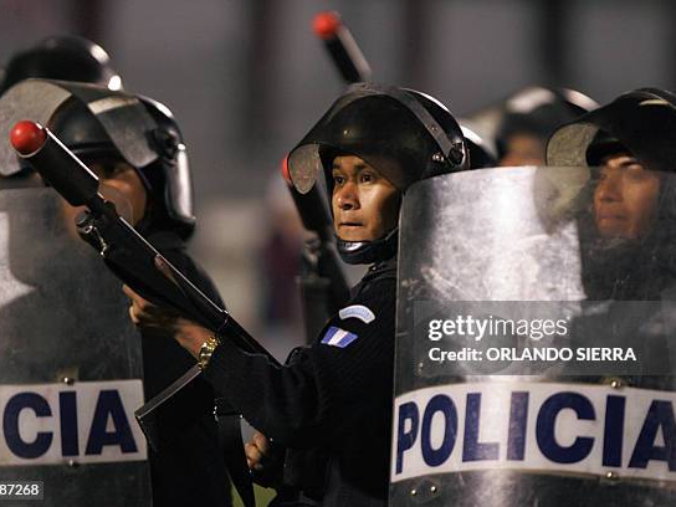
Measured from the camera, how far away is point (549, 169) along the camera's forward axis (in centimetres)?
716

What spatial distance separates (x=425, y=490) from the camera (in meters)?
7.28

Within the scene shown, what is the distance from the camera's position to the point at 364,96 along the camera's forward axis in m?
8.41

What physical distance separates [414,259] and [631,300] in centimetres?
49

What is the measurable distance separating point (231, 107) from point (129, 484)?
18.7 m

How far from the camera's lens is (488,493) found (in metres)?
7.14

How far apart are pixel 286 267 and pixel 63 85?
13.4 meters

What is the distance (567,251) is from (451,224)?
275 mm

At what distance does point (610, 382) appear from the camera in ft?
23.3

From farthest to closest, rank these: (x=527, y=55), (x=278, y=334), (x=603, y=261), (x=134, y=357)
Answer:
(x=527, y=55) > (x=278, y=334) > (x=134, y=357) > (x=603, y=261)

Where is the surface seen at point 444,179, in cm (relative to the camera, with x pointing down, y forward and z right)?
(-14, 737, 20)

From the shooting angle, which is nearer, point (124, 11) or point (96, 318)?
point (96, 318)

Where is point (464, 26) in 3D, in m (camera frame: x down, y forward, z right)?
(-1.64, 28.89, 0.91)

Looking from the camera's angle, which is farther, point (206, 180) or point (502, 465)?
point (206, 180)

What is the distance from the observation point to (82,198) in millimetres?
7833

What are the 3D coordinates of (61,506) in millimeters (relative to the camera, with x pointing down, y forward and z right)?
(540, 8525, -590)

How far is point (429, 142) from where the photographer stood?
8.29 metres

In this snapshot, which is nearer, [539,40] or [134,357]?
[134,357]

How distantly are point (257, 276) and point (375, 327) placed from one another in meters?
16.9

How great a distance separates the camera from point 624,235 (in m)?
7.13

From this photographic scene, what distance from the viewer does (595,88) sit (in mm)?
28528

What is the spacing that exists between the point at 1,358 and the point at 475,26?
2046 centimetres

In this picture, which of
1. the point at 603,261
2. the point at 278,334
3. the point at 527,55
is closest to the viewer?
the point at 603,261
